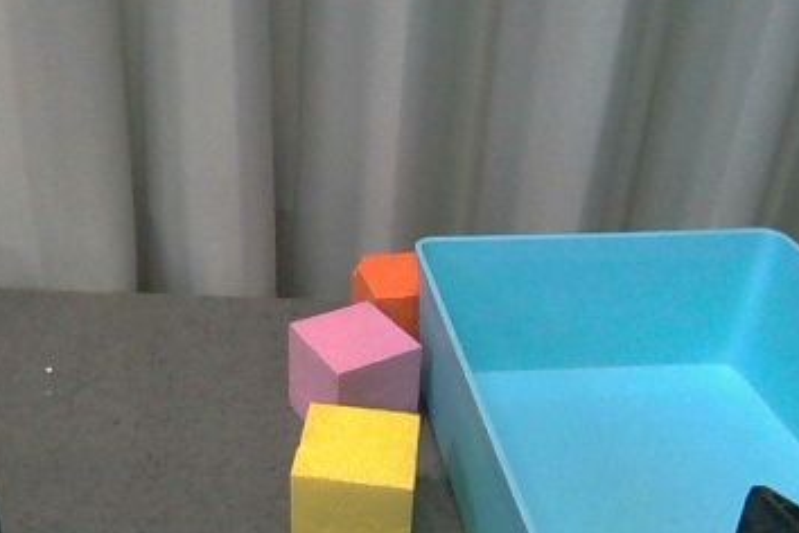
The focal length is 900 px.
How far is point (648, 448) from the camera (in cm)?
54.3
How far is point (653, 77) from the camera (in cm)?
66.2
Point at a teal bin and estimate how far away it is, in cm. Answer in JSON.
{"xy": [624, 378], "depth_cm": 61.0}
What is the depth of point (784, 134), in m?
0.646
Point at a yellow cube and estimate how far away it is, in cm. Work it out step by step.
Pixel: (353, 473)
Opposite edges: (293, 485), (412, 496)
Span in pixels = √((412 − 293)² + (496 − 485)²) = 120 px
Real span ≈ 5.8 cm
Distance from the camera = focal length × real span ÷ span in pixels = 900 × 5.8 ÷ 120 = 43.5 cm
